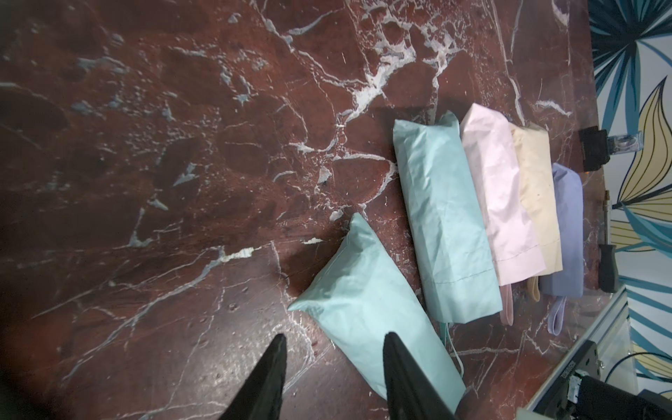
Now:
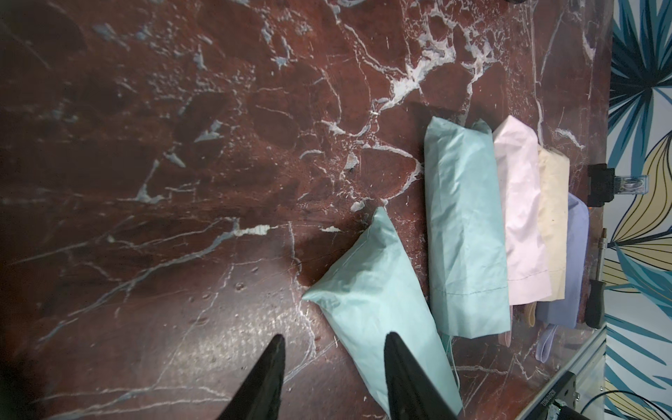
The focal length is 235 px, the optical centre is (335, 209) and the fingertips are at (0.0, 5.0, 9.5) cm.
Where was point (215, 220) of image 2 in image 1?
[201, 251]
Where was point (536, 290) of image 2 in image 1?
[529, 266]
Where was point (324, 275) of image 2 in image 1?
[310, 284]
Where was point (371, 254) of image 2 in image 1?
[350, 259]
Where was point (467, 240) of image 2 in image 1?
[446, 230]
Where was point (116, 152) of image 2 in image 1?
[106, 208]
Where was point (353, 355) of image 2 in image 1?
[347, 354]
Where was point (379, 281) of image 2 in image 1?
[359, 283]
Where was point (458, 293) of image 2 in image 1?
[446, 281]
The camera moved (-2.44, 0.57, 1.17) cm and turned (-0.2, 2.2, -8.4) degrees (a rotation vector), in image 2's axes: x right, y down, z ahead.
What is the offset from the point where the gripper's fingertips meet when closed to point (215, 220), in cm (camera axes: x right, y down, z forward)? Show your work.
Same point in image 1: (201, 251)
Lens distortion: small
Corrected for the turn = (201, 251) rotated by (0.2, -2.2, 8.4) degrees = (184, 230)
Shift in x = 184 - 215 = -31 px
Pixels from centre = 184 - 335 = -151 px
Depth = (focal length · move right - pixels from centre · move ahead) / shift = (235 · (-2.44) - (-151) · 1.17) / (-31) = (-573.4 - (-176.67)) / (-31) = -396.73 / (-31) = 12.8 cm
Right of the camera = (x - centre x) · depth / focal length = (215 - 335) · 12.8 / 235 = -6.5 cm
Down from the camera = (y - centre y) · depth / focal length = (220 - 209) · 12.8 / 235 = 0.6 cm
Offset = (right, down, depth) - fingertips = (-6.5, 0.6, 12.8) - (0.0, 5.0, 9.5) = (-6.5, -4.4, 3.3) cm
Between the fingers? no
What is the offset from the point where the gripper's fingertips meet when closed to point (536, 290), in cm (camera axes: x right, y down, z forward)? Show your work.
Same point in image 1: (529, 266)
Lens distortion: small
Corrected for the turn = (529, 266) rotated by (0.2, -2.2, 8.4) degrees = (504, 290)
Shift in x = 504 - 536 = -32 px
Pixels from centre = 504 - 335 = 169 px
Depth = (focal length · move right - pixels from centre · move ahead) / shift = (235 · (-2.44) - 169 · 1.17) / (-32) = (-573.4 - 197.73) / (-32) = -771.13 / (-32) = 24.1 cm
Right of the camera ≈ 20.7 cm
Down from the camera ≈ 7.8 cm
Offset = (right, down, depth) - fingertips = (20.7, 7.8, 24.1) - (0.0, 5.0, 9.5) = (20.7, 2.8, 14.6) cm
Between the fingers? no
